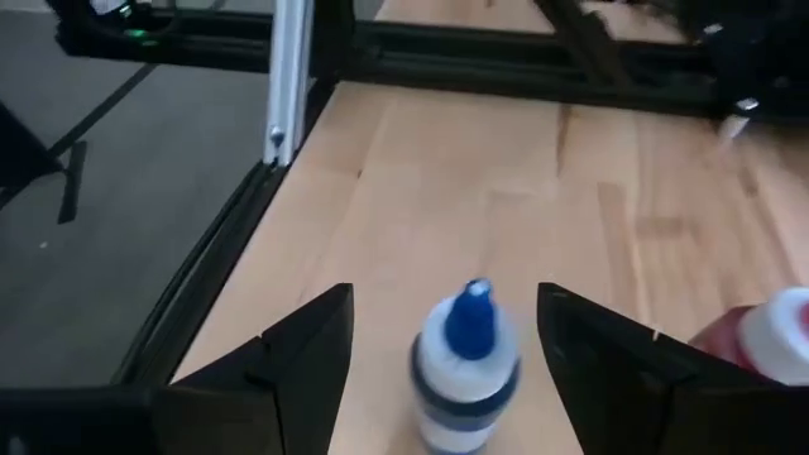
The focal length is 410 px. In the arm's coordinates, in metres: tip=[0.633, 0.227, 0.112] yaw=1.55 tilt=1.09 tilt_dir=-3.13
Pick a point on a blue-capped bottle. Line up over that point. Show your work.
Blue-capped bottle: at (464, 355)
Where the gripper would land: (450, 300)
Offset right in the picture ≈ 0.002 m
Offset up in the picture ≈ -0.013 m
Picture right, in the arm's axes = (cos(yaw), sin(yaw)) = (cos(1.55), sin(1.55)) = (0.021, 1.000)
Picture up, in the arm's axes = (-sin(yaw), cos(yaw)) = (-1.000, 0.021)
Move = offset right × picture right + offset up × picture up = 0.002 × (0.021, 1.000) + (-0.013) × (-1.000, 0.021) = (0.013, 0.002) m
Goal = tip + move = (0.633, 0.227) + (0.013, 0.002) = (0.646, 0.229) m
Distance to move = √(0.013² + 0.002²) = 0.013 m
Already lined up (within 0.02 m)? 0.013 < 0.02, so yes
